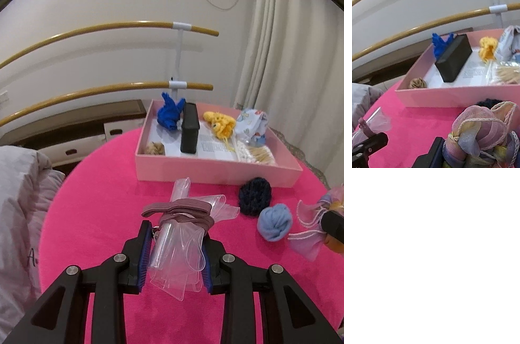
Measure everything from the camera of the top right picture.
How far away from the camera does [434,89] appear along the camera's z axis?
0.930 feet

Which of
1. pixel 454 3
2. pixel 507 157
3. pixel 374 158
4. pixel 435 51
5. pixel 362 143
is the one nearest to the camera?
pixel 507 157

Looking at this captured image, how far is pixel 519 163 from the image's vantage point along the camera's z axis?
8.4cm

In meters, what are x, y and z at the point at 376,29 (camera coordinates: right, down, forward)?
(-0.672, -0.587, 1.622)

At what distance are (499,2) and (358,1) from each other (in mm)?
1170

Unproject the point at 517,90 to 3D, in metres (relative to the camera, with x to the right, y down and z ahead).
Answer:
(0.118, 0.008, 0.218)

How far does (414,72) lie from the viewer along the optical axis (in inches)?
15.18

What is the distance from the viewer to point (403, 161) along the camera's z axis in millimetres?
242

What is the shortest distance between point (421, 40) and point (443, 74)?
1394 mm

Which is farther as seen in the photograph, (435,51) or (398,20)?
(398,20)

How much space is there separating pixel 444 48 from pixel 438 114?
172 millimetres

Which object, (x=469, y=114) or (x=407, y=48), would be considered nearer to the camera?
(x=469, y=114)

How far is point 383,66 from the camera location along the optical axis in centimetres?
151.7

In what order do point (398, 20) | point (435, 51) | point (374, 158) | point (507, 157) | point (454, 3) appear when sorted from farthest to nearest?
point (398, 20), point (454, 3), point (435, 51), point (374, 158), point (507, 157)

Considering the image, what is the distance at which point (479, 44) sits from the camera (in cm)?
44.1

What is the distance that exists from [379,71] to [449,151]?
5.014ft

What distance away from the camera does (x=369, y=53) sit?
1809 mm

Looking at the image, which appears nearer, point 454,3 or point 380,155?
point 380,155

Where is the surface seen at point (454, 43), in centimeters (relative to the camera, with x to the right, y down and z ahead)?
(4.2, -9.7, 38.7)

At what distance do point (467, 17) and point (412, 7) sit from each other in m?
0.615

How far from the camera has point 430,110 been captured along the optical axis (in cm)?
31.6

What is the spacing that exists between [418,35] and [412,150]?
4.952 ft

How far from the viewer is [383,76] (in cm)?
158.4
